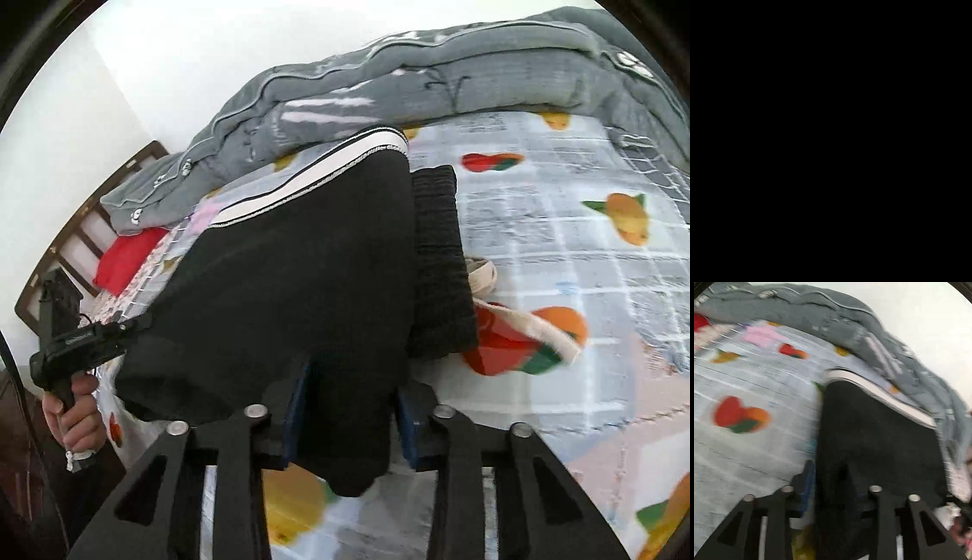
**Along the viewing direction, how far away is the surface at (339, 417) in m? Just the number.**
0.095

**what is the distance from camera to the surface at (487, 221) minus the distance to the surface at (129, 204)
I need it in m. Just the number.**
-0.440

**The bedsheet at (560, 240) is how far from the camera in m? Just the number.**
0.152

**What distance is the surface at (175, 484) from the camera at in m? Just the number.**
0.042

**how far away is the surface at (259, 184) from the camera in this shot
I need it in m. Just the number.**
0.479

